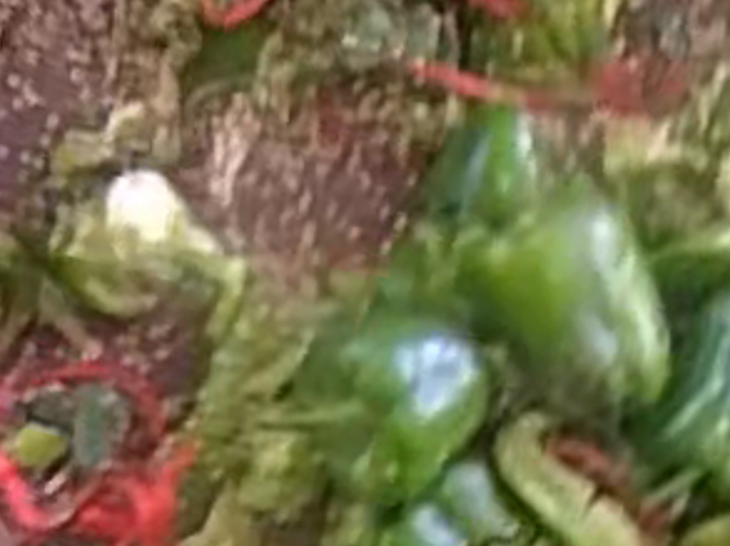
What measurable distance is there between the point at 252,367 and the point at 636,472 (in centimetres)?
16.9

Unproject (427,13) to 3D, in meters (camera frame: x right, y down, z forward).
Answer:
(0.028, -0.118, 0.778)

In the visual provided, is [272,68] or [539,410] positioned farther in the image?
[272,68]

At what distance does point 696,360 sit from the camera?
2.228 feet

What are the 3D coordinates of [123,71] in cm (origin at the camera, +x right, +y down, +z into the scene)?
(-11.2, -9.4, 79.5)

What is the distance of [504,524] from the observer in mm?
694

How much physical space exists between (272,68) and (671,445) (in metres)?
0.254

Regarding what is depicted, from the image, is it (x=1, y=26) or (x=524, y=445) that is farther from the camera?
(x=1, y=26)

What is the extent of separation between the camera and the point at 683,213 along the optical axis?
726 mm

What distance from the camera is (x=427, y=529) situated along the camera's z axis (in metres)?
0.691

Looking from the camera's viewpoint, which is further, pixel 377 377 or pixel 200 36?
pixel 200 36

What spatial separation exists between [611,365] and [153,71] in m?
0.267

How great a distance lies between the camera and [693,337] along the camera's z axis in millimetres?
693

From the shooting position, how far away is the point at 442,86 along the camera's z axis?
0.758 metres

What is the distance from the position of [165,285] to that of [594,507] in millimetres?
219

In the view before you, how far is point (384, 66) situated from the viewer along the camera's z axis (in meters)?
0.759

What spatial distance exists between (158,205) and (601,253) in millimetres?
194

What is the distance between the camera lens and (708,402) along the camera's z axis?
67.3 centimetres

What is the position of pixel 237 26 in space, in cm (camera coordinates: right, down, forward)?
(-5.8, -11.3, 78.1)

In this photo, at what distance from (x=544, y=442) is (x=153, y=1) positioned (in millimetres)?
279

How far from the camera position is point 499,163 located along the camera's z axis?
719 mm
